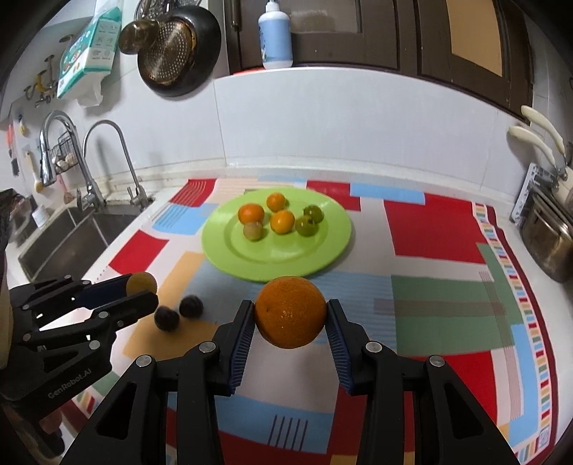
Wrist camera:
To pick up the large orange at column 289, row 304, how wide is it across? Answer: roughly 0.036 metres
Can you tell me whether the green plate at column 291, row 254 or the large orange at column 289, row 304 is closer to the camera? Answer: the large orange
